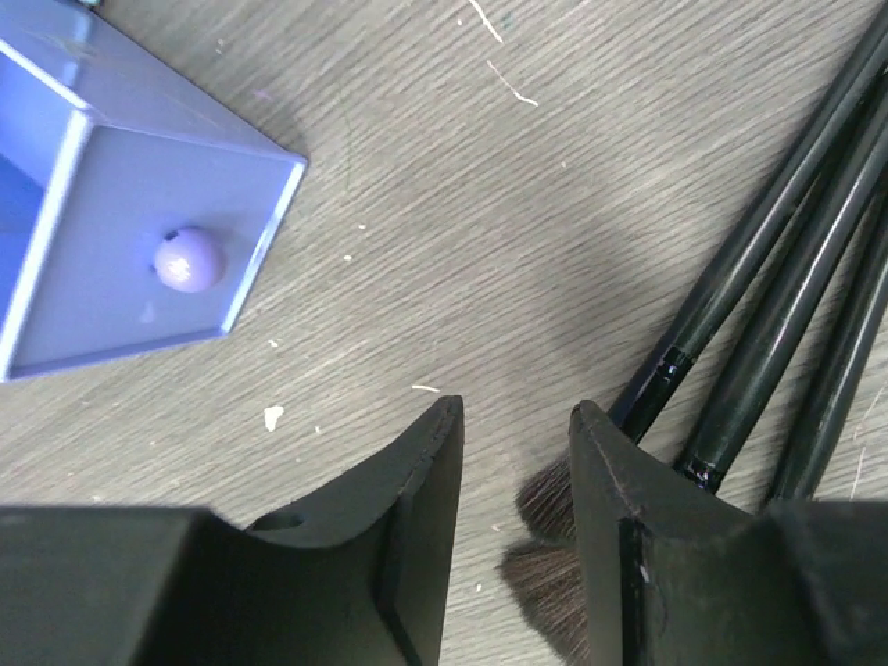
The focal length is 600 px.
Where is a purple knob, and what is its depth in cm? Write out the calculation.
Pixel: (188, 262)
Endpoints: (158, 276), (218, 246)
Apparent size = √((218 − 158)² + (276 − 246)²) = 67 px
Physical size ≈ 1.8 cm
Distance = focal length × physical size ÷ apparent size = 600 × 1.8 ÷ 67 = 16.1 cm
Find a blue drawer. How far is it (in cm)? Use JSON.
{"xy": [118, 186], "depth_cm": 14.5}
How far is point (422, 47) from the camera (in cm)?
18.1
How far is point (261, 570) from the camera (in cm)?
4.2
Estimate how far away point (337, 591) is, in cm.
5.1
